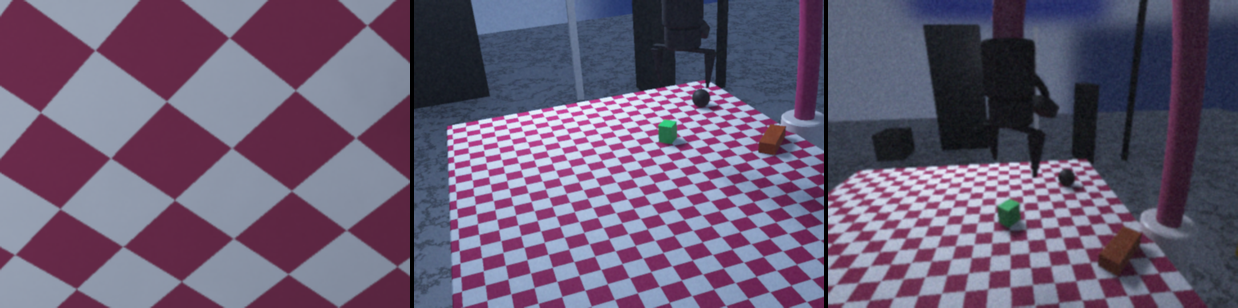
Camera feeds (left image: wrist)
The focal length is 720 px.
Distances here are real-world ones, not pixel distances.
Input: The spot at (x=341, y=50) is how far from the spot at (x=390, y=202)?
Output: ~6.9 cm
Input: The spot at (x=167, y=35) vs the spot at (x=305, y=253), which is nearer the lens?
Output: the spot at (x=167, y=35)
Input: Are the camera and the spot at (x=390, y=202) more than 65 cm apart? (Y/N)
Output: N
